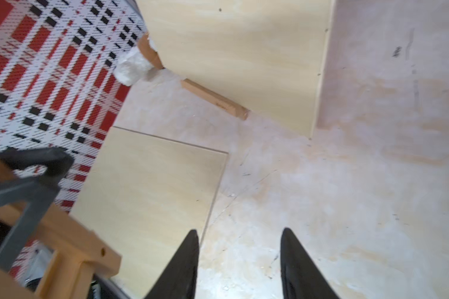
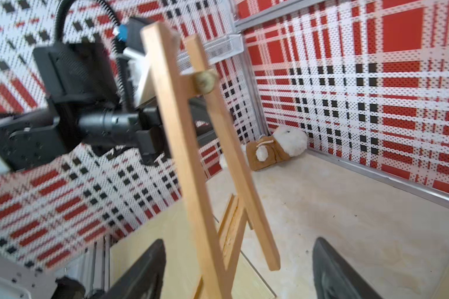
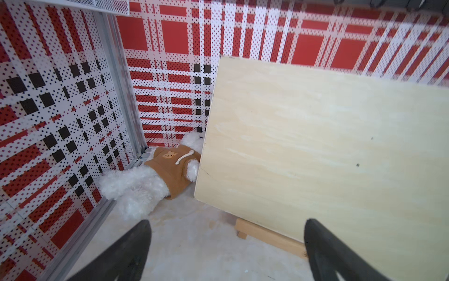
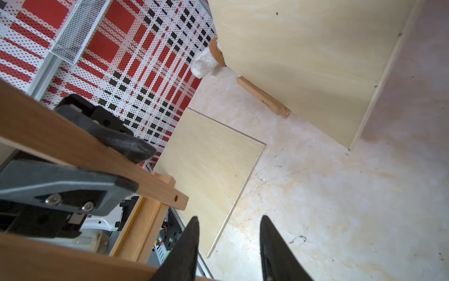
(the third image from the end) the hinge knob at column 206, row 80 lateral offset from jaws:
2.8 cm to the left.
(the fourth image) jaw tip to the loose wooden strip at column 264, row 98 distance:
33.4 cm.
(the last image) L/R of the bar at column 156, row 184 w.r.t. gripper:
Left.
